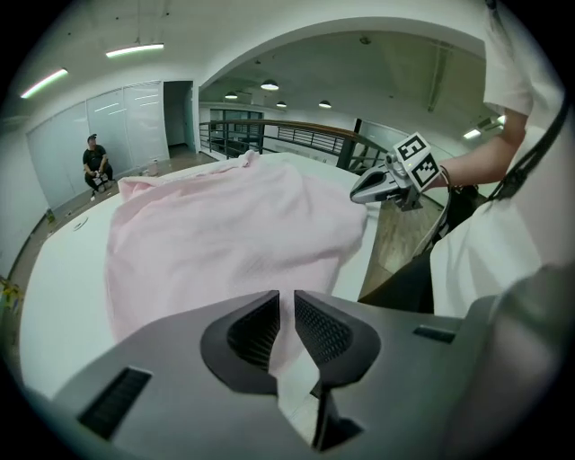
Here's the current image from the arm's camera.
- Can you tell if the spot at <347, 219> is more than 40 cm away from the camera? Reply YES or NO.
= NO
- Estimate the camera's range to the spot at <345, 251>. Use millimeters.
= 207
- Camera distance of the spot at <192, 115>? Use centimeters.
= 293.2
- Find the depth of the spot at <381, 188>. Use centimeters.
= 24.9
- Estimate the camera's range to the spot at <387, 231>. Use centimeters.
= 168.0
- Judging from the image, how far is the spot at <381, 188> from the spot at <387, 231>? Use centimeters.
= 188.5
